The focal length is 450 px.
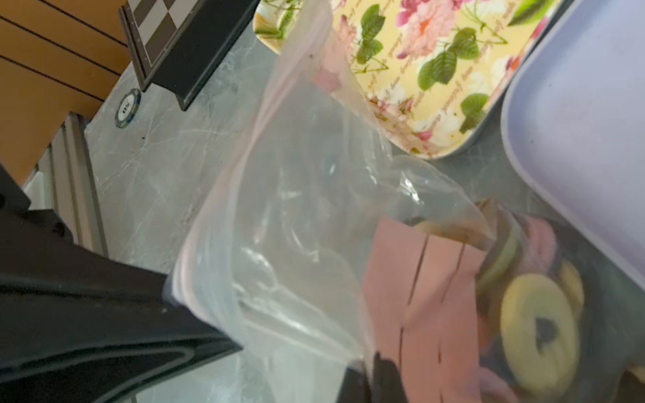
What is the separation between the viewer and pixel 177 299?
120mm

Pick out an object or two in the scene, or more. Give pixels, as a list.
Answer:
- cookies (538, 335)

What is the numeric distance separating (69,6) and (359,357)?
561 millimetres

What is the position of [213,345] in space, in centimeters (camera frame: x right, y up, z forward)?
(-2.9, -3.5, 13.5)

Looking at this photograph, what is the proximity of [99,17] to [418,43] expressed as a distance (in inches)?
17.90

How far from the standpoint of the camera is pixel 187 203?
351 millimetres

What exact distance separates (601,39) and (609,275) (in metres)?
0.089

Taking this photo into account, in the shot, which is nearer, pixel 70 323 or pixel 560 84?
pixel 70 323

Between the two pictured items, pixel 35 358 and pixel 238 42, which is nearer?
pixel 35 358

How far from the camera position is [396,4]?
0.822ft

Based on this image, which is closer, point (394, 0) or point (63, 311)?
point (63, 311)

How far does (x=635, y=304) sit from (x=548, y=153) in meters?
0.059

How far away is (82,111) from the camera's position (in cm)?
59.9

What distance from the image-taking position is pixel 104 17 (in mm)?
544

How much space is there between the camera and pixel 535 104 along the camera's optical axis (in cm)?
18.2

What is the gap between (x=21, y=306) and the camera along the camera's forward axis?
114 mm

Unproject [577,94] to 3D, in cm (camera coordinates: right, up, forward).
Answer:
(10.5, 4.1, 17.2)

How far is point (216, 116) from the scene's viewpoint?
1.179 feet
